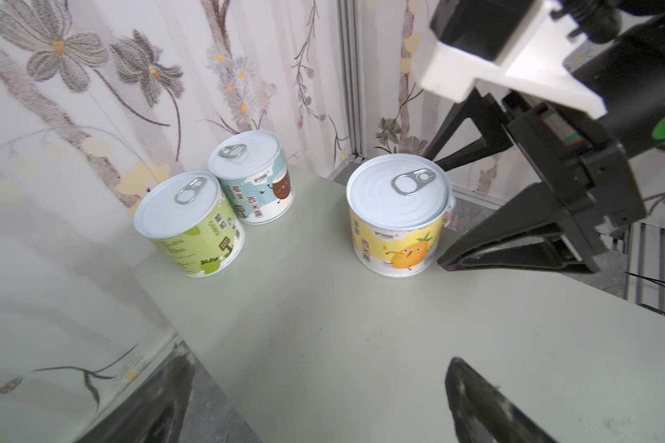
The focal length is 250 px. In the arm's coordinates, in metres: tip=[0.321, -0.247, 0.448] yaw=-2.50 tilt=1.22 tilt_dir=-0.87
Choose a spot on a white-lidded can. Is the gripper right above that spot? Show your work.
White-lidded can: at (399, 196)
Spot straight below the gripper: (341, 412)
Offset right in the image ≈ 0.058 m
Offset up in the image ≈ 0.111 m
Image right, in the arm's axes = (cos(yaw), sin(yaw)) = (cos(-2.50), sin(-2.50)) = (-0.801, -0.598)
Image up, in the arm's axes = (-sin(yaw), cos(yaw)) = (0.598, -0.801)
Move = offset right × image right + offset up × image up = 0.058 × (-0.801, -0.598) + 0.111 × (0.598, -0.801) = (0.020, -0.124) m
Goal = tip + move = (0.321, -0.247) + (0.020, -0.124) = (0.341, -0.371) m
Distance to move = √(0.020² + (-0.124)²) = 0.126 m
Lined up (within 0.02 m)? 0.126 ≥ 0.02, so no
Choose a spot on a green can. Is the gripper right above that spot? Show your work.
Green can: at (185, 218)
Spot straight below the gripper: (341, 412)
Offset right in the image ≈ -0.115 m
Offset up in the image ≈ 0.120 m
Image right, in the arm's axes = (cos(yaw), sin(yaw)) = (cos(-2.50), sin(-2.50)) = (-0.801, -0.598)
Image up, in the arm's axes = (-sin(yaw), cos(yaw)) = (0.598, -0.801)
Move = offset right × image right + offset up × image up = -0.115 × (-0.801, -0.598) + 0.120 × (0.598, -0.801) = (0.164, -0.027) m
Goal = tip + move = (0.321, -0.247) + (0.164, -0.027) = (0.485, -0.274) m
Distance to move = √(0.164² + (-0.027)²) = 0.166 m
Lined up (within 0.02 m)? 0.166 ≥ 0.02, so no
